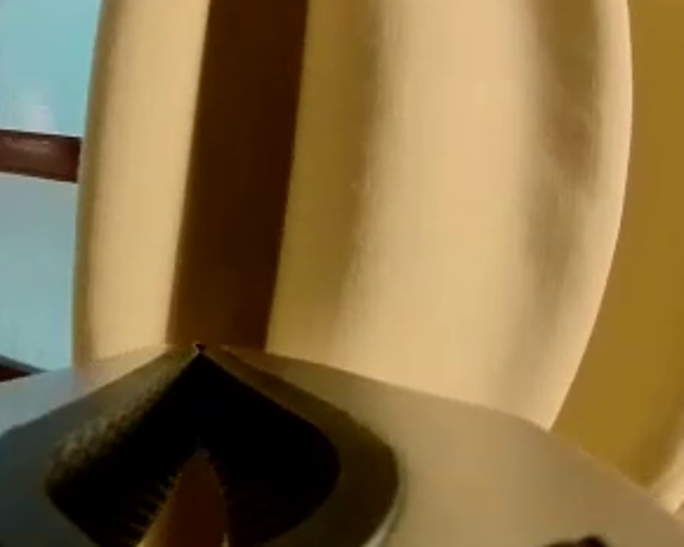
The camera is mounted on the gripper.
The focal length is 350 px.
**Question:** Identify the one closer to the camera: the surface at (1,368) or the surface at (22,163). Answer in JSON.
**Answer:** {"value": "surface at (22,163)"}

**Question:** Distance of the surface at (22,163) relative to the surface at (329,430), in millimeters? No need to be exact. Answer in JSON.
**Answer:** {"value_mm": 352}

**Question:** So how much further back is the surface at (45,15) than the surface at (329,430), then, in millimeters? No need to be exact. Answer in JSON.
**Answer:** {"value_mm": 114}

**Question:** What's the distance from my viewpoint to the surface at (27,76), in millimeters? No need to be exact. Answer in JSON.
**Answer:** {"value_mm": 208}

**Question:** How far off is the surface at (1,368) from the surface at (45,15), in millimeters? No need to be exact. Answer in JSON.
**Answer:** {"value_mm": 401}

